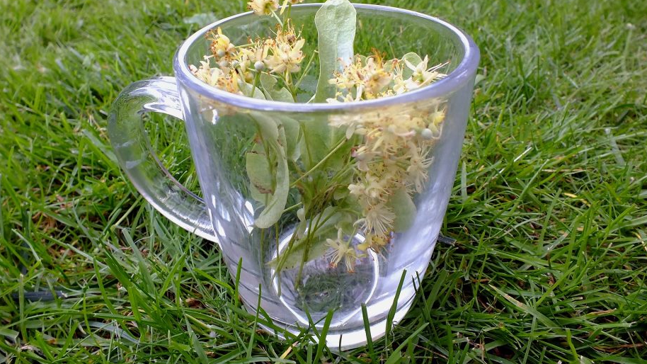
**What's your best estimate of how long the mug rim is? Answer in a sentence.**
The object referred to as the mug rim is roughly 0.082 m long.

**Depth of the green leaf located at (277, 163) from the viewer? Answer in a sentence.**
Relative to the camera, the green leaf located at (277, 163) sits at a depth of 0.216 m.

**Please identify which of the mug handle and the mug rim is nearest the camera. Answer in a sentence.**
Of the mug handle and the mug rim, the shallower in depth is the mug rim.

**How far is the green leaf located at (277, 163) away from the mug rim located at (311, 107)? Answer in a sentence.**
In the real scene, the green leaf located at (277, 163) and the mug rim located at (311, 107) are separated by 0.032 m, point to point.

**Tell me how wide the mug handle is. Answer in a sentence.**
The real-world width of the mug handle is close to 0.029 m.

